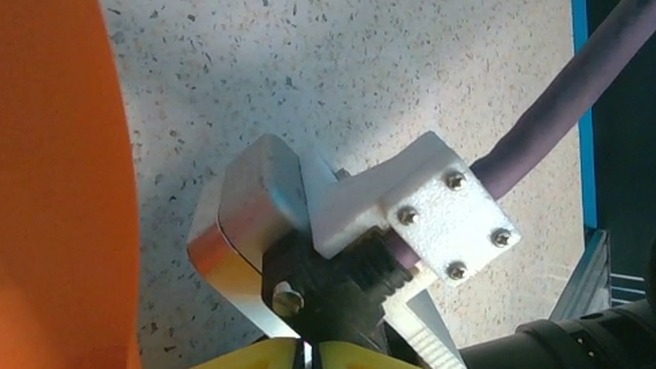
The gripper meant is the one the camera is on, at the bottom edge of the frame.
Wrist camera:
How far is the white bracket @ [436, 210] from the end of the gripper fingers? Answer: about 1.4 in
